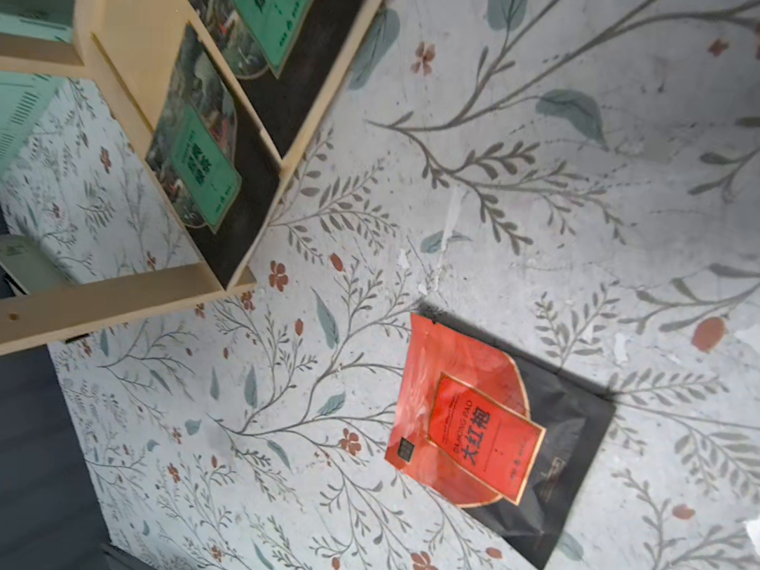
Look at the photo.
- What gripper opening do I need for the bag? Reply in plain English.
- Best guess: 8.8 centimetres.
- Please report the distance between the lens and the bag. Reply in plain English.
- Its depth is about 19.8 centimetres.
